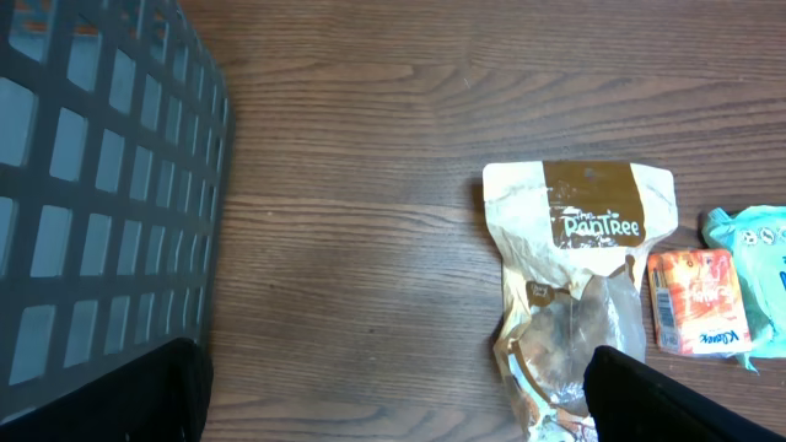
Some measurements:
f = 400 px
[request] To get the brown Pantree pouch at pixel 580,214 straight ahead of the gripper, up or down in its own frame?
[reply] down
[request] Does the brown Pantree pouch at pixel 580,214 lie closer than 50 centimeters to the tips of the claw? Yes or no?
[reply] yes
